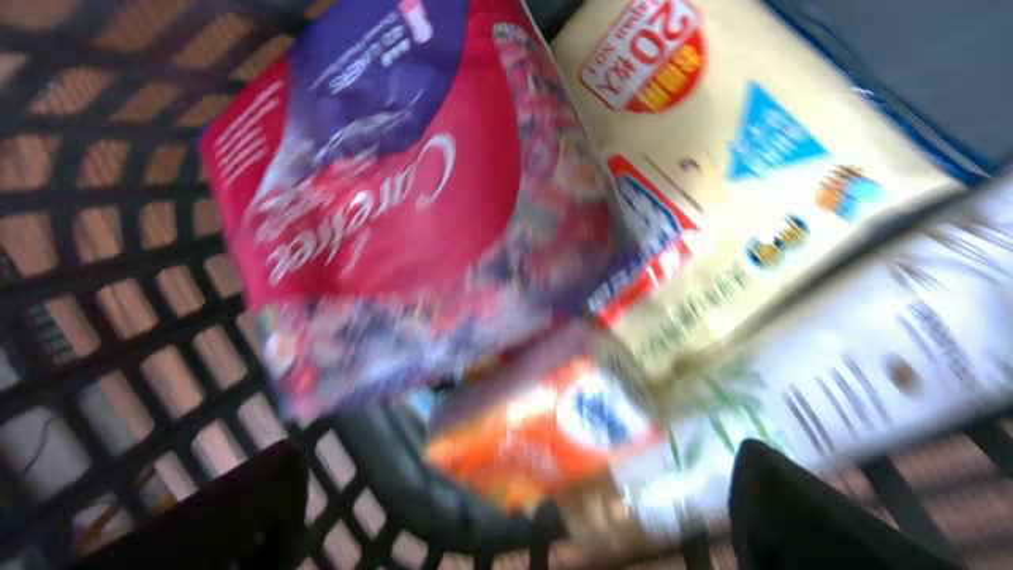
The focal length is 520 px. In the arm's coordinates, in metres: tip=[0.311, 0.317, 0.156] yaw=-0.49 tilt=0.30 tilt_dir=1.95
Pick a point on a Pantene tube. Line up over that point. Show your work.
Pantene tube: at (877, 364)
Where the gripper would land: (563, 320)
Offset right in the picture ~ 0.110 m
Offset up in the picture ~ -0.015 m
Picture right, in the arm's axes = (cos(yaw), sin(yaw)) = (cos(-0.49), sin(-0.49)) = (0.882, -0.471)
Picture up, in the arm's axes = (-sin(yaw), cos(yaw)) = (0.471, 0.882)
Move = offset right * picture right + offset up * picture up = 0.110 * (0.882, -0.471) + (-0.015) * (0.471, 0.882) = (0.090, -0.065) m
New position = tip + move = (0.311, 0.317) + (0.090, -0.065) = (0.401, 0.252) m
Length of the move = sqrt(0.090**2 + (-0.065)**2) = 0.111 m
Lined up to begin with (within 0.02 m)? 0.111 >= 0.02, so no
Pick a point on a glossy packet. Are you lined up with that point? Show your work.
Glossy packet: at (413, 187)
Where the gripper would land: (563, 320)
Offset right in the picture ~ -0.039 m
Offset up in the picture ~ 0.046 m
Picture right, in the arm's axes = (cos(yaw), sin(yaw)) = (cos(-0.49), sin(-0.49)) = (0.882, -0.471)
Picture up, in the arm's axes = (-sin(yaw), cos(yaw)) = (0.471, 0.882)
Move = offset right * picture right + offset up * picture up = -0.039 * (0.882, -0.471) + 0.046 * (0.471, 0.882) = (-0.013, 0.059) m
New position = tip + move = (0.311, 0.317) + (-0.013, 0.059) = (0.298, 0.376) m
Length of the move = sqrt((-0.013)**2 + 0.059**2) = 0.060 m
Lined up (within 0.02 m)? 0.060 >= 0.02, so no
